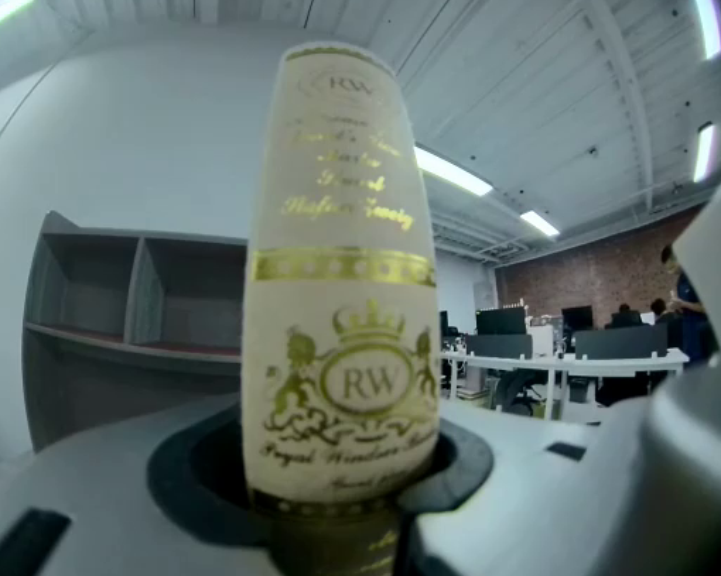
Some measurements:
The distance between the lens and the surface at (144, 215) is 0.357 m.
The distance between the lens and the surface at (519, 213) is 2.637 m.
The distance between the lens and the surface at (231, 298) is 0.438 m.
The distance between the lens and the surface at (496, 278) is 4.561 m.
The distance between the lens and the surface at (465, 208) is 2.920 m.
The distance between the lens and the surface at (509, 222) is 3.211 m.
